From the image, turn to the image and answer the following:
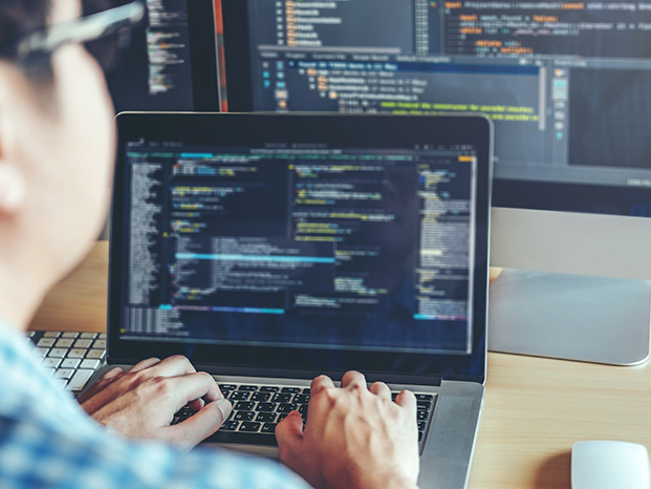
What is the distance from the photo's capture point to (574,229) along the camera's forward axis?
0.81 metres

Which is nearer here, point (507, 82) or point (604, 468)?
point (604, 468)

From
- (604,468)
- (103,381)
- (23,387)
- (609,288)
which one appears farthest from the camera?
(609,288)

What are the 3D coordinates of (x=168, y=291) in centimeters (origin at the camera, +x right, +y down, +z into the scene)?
(-17, 5, 81)

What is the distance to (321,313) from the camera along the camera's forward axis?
2.61 feet

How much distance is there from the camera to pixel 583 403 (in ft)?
2.46

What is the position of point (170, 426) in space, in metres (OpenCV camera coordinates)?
(-0.14, 0.16, 0.68)

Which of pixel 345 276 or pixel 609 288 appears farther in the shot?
pixel 609 288

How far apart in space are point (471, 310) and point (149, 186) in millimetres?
360

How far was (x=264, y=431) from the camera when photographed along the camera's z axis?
69 centimetres

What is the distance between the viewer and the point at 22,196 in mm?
361

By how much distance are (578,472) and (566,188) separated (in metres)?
0.31

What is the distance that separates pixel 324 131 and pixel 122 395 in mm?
328

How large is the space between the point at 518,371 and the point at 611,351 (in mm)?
107

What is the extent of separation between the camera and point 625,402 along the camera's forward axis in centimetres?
75

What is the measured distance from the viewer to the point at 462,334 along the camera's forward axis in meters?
0.77

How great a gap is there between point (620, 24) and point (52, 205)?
1.89 ft

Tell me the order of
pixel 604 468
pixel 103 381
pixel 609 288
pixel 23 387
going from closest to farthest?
pixel 23 387
pixel 604 468
pixel 103 381
pixel 609 288

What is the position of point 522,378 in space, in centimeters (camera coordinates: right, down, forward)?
(21, 14, 80)

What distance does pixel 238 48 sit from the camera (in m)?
0.87

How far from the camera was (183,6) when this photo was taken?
2.89ft

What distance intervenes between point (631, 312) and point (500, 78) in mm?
323

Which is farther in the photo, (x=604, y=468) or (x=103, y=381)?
(x=103, y=381)
